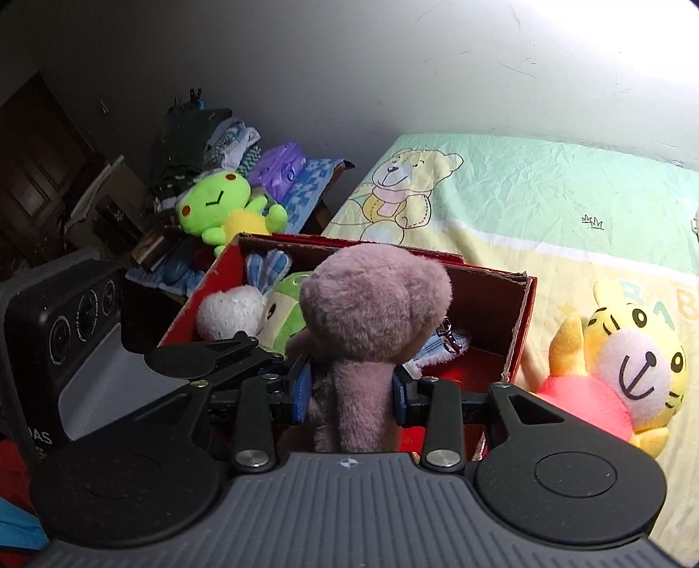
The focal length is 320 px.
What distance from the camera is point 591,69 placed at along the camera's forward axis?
11.87 inches

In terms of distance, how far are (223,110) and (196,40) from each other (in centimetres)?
25.0

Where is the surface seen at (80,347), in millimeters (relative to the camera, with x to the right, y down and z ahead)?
(-110, 26, 97)

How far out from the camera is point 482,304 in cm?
21.7

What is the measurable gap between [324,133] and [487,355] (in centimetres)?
64.9

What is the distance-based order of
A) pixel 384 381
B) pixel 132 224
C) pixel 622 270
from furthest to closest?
1. pixel 132 224
2. pixel 622 270
3. pixel 384 381

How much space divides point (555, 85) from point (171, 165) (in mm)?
762

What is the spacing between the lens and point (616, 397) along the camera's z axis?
15.8 centimetres

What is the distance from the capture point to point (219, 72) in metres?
0.68

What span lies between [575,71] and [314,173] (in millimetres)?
533

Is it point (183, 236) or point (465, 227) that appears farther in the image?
point (183, 236)

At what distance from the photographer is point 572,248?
31.5cm

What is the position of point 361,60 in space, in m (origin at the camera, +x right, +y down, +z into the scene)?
(0.019, -0.419, 0.509)

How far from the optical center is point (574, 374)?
7.29 inches

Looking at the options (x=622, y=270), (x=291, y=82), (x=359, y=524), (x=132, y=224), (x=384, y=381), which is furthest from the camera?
(x=132, y=224)

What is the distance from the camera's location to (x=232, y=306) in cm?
26.9

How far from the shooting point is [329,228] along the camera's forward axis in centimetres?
49.6

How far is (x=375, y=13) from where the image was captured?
0.41 meters

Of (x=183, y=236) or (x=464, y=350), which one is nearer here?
(x=464, y=350)

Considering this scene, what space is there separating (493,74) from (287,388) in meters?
0.55

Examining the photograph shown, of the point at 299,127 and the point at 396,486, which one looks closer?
the point at 396,486

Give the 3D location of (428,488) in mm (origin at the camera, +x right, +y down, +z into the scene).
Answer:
(13, 35, 47)

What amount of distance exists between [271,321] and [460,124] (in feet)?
1.64
